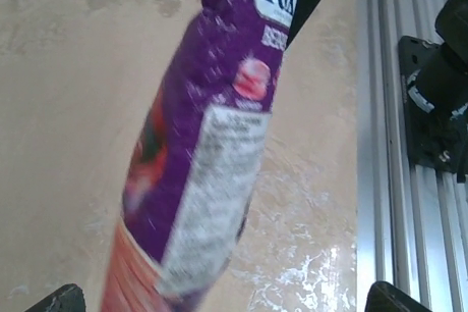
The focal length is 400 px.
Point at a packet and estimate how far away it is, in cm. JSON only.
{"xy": [197, 152], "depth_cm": 10.8}
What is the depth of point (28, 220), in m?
0.32
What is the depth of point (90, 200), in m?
0.34
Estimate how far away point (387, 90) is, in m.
0.47
